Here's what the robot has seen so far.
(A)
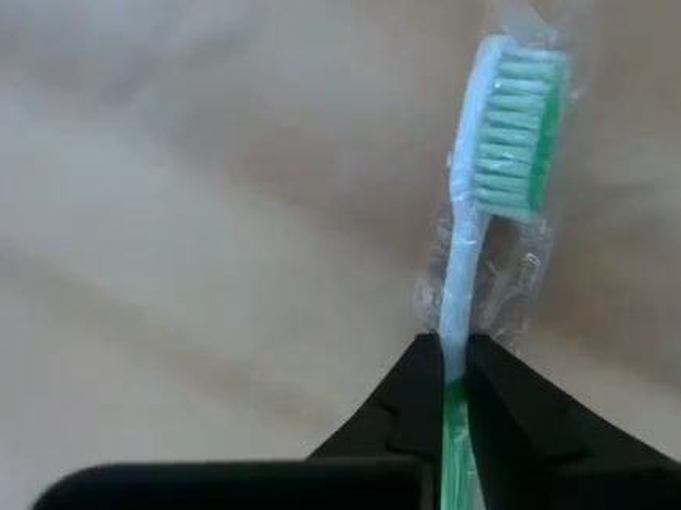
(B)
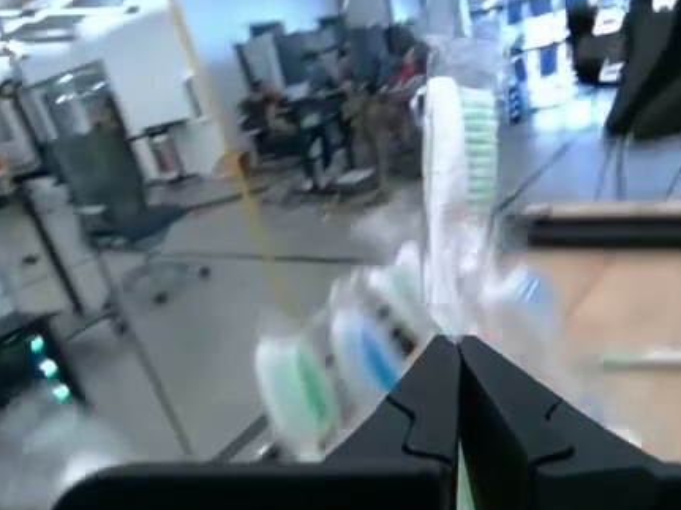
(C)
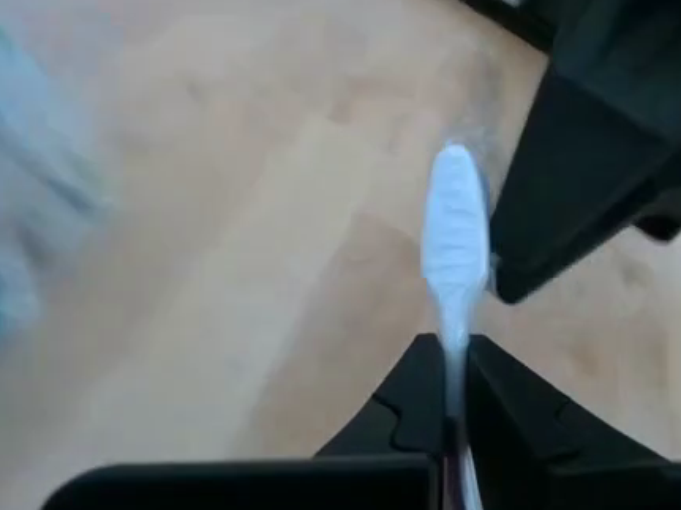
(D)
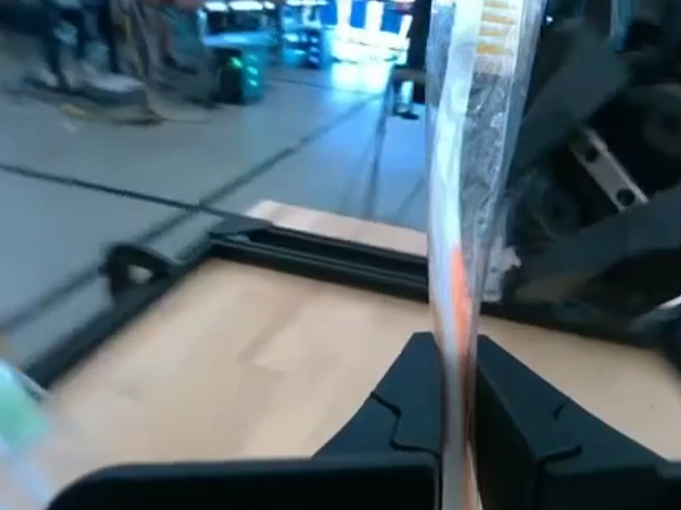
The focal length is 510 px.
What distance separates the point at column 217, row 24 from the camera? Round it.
456 cm.
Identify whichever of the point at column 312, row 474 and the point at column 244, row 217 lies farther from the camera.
The point at column 244, row 217.
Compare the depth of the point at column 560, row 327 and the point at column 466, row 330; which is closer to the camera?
The point at column 466, row 330.
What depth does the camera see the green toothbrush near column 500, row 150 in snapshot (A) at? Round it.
9 cm.
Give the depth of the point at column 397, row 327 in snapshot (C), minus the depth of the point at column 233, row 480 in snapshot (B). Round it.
18 cm.
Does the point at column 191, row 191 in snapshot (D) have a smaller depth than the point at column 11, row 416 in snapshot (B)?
No.
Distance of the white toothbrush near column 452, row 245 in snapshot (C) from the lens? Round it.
11 cm.
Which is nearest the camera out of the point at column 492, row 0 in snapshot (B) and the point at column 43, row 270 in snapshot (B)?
The point at column 43, row 270 in snapshot (B).
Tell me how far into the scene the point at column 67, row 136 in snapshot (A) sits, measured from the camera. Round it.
12 cm.
